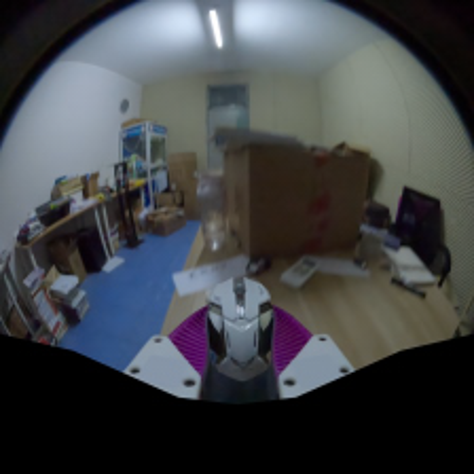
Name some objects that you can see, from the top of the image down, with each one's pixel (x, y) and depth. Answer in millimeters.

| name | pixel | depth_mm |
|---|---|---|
| brown cardboard box | [183, 168] | 3027 |
| brown cardboard box | [89, 187] | 1690 |
| clear plastic bottle | [210, 189] | 532 |
| brown cardboard box | [284, 199] | 464 |
| brown cardboard box | [163, 199] | 3032 |
| brown cardboard box | [191, 208] | 3236 |
| brown cardboard box | [159, 223] | 2515 |
| white paper sheet | [324, 265] | 484 |
| white paper sheet | [199, 278] | 455 |

